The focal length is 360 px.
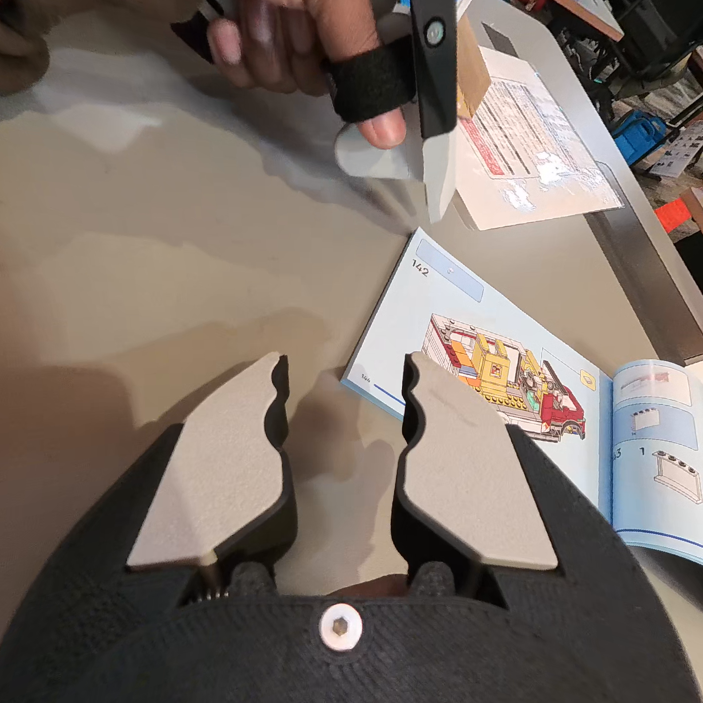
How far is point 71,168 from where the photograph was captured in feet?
0.519

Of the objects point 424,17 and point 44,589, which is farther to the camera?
point 424,17

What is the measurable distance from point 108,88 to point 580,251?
14.59 inches

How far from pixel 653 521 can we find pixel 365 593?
163 millimetres

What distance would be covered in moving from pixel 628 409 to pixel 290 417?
22.5 cm

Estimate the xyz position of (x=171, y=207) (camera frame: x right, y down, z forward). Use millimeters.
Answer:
(-84, -65, 172)

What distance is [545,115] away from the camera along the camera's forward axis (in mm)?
437

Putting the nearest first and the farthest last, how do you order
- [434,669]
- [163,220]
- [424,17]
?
[434,669], [424,17], [163,220]

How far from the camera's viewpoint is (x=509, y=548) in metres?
0.061

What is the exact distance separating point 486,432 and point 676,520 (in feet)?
0.586

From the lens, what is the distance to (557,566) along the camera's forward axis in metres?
0.058

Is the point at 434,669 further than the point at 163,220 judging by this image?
No

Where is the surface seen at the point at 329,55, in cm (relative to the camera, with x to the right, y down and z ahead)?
(-0.9, -11.5, 15.2)

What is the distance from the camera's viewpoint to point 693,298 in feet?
1.417

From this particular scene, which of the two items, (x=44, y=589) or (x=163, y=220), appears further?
(x=163, y=220)

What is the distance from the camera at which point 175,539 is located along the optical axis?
0.204ft

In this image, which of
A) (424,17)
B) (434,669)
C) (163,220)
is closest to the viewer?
(434,669)

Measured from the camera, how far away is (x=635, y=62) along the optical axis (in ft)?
9.803

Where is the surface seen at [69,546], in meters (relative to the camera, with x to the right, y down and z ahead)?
(-0.051, 0.035, 0.061)

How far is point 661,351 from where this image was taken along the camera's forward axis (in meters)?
0.340

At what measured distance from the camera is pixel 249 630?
0.046 meters

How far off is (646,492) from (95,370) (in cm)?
27.7

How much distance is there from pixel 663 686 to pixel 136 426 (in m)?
0.147
